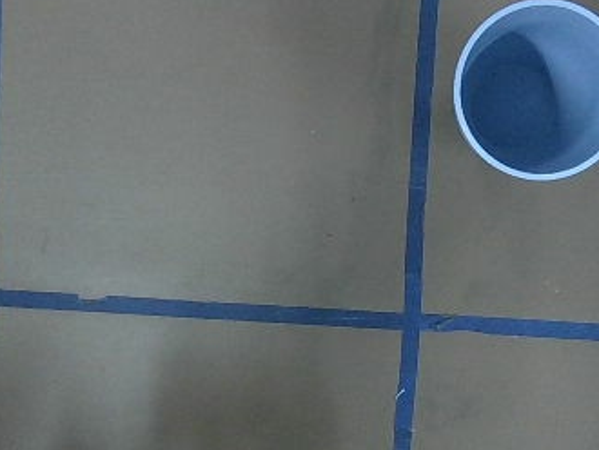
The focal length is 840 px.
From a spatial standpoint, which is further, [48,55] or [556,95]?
[48,55]

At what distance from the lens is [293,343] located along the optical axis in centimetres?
48.4

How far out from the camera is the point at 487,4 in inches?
18.12

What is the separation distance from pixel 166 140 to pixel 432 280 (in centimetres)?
16.9

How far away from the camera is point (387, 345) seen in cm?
47.8

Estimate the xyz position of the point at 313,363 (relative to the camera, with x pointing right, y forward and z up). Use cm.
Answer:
(0.8, 48.3, -7.9)

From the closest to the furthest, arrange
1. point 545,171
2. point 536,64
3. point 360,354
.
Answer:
point 545,171, point 536,64, point 360,354

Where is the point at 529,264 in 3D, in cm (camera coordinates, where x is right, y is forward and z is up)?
(13.0, 46.7, -2.2)

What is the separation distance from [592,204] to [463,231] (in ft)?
0.244

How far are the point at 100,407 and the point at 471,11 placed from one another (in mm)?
307

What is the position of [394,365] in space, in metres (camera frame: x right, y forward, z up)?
(0.054, 0.478, -0.081)

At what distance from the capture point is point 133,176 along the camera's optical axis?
1.603 feet

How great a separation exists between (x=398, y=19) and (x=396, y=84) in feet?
0.118

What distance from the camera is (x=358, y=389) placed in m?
0.481

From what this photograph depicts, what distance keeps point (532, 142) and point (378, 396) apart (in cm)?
16.9

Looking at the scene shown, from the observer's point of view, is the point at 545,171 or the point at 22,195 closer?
the point at 545,171

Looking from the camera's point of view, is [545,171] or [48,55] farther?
[48,55]

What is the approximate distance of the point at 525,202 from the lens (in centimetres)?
46.5

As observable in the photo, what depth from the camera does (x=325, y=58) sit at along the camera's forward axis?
1.549 feet

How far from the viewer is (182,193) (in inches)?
19.13

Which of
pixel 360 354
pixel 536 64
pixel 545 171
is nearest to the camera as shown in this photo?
pixel 545 171

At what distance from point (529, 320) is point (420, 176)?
4.04 inches

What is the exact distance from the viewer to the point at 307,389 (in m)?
0.484
